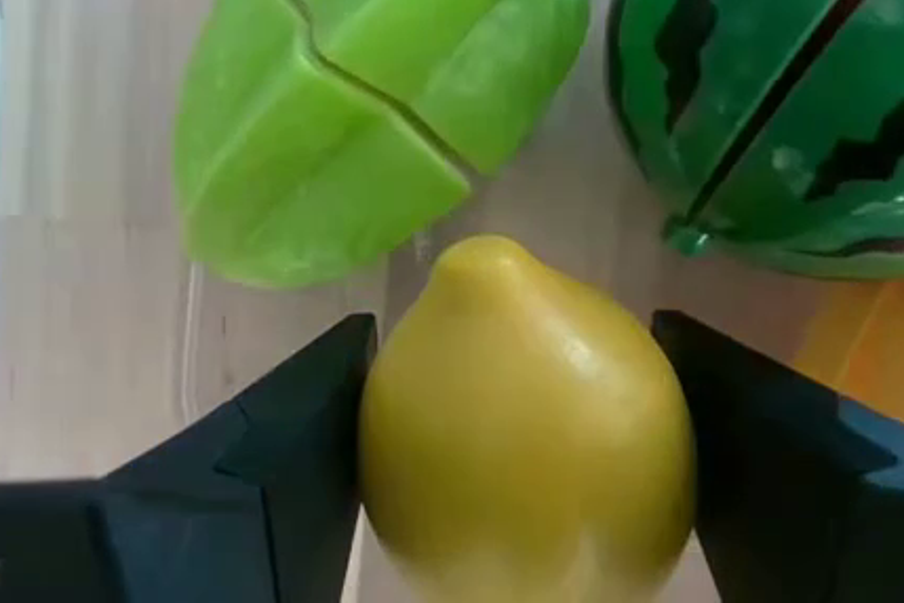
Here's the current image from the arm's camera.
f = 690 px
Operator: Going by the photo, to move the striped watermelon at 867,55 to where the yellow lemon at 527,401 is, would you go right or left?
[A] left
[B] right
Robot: [A]
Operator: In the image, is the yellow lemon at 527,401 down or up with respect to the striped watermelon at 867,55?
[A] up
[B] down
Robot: [B]
